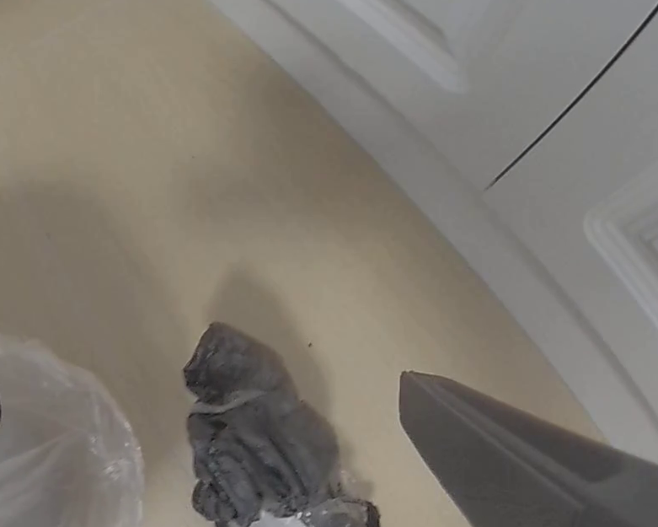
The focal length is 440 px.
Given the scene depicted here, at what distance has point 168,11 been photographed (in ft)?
1.269

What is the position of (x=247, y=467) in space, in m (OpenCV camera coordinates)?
(-0.031, 0.091, 0.188)

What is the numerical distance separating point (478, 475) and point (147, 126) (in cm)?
35.9

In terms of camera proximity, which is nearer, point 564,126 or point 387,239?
point 564,126

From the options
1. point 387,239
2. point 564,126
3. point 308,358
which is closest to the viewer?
point 564,126

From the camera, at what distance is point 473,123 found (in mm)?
252

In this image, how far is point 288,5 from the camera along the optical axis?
293mm

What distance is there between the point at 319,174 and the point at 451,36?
0.172 metres

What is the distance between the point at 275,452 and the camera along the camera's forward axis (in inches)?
7.87

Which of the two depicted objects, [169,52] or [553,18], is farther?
[169,52]

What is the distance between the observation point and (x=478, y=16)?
20.0cm

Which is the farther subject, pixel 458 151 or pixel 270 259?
pixel 270 259

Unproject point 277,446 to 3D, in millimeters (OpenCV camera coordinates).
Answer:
(-21, 87, 205)

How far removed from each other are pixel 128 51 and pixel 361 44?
0.810 ft

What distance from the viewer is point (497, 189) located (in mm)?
272

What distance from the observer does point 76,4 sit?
0.367 meters

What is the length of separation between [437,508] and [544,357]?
0.470 ft

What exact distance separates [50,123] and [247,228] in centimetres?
20.9

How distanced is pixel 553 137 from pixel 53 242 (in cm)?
34.6

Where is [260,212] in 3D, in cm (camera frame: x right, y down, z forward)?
(-5.3, -4.0, 34.6)

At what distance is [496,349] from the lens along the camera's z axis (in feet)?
1.173

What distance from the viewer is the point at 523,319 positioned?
0.358 meters

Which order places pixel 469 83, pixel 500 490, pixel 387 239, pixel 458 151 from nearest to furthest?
pixel 500 490
pixel 469 83
pixel 458 151
pixel 387 239
